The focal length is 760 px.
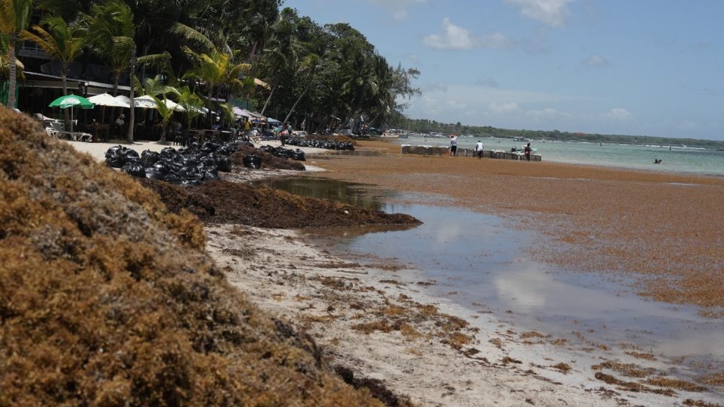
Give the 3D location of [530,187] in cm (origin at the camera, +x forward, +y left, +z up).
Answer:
(3064, -675, 65)

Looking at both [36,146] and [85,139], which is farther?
[85,139]

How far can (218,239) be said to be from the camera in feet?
41.4

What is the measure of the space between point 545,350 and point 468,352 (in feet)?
3.20

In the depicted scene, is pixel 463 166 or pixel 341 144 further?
pixel 341 144

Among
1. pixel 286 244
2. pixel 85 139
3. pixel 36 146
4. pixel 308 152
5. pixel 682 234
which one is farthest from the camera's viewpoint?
pixel 308 152

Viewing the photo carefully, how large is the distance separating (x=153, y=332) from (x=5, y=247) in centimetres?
95

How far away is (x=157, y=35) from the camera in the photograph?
42.8m

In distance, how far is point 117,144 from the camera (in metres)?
31.6

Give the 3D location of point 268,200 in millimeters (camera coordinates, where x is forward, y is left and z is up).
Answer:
(16754, 2059, 75)

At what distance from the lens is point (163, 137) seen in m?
35.7

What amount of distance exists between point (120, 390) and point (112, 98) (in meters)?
31.5

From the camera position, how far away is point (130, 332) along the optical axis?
404 centimetres

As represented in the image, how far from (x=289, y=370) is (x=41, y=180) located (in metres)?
1.99

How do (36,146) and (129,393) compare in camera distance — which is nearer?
(129,393)

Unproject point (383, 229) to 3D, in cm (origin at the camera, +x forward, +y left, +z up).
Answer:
(1623, -46, -56)

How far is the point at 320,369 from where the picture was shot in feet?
16.9

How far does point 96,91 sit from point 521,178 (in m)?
21.4

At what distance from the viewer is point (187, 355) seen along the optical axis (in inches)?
163

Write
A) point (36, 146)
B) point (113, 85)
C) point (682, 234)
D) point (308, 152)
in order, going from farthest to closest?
point (308, 152) > point (113, 85) > point (682, 234) > point (36, 146)

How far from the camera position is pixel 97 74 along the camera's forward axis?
42.2m

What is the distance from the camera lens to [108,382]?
3.74 m

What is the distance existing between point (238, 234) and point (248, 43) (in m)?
55.3
